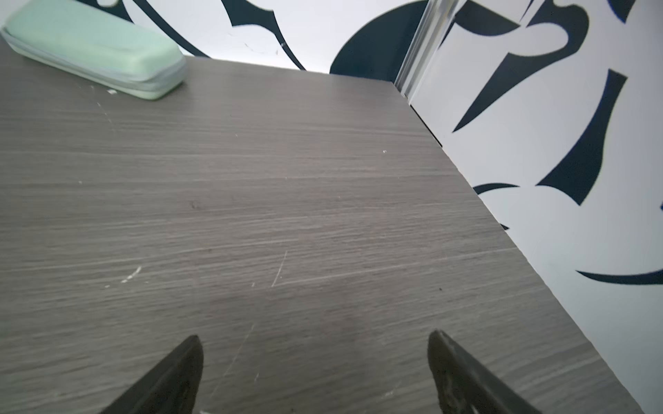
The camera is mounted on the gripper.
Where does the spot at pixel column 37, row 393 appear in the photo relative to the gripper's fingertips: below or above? below
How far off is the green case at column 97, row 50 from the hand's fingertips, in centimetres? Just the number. 32.1
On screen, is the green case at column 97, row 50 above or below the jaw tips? above
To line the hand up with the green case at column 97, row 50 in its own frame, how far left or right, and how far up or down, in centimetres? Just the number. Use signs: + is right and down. -22.3, -11.5
